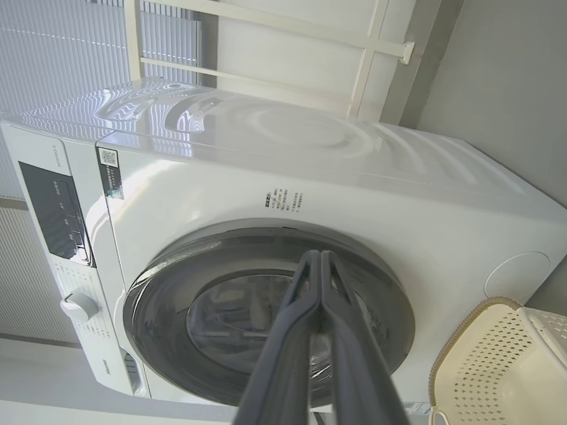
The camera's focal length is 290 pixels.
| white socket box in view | no |
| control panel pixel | (55, 212) |
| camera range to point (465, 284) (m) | 0.426 |
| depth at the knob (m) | 0.489 |
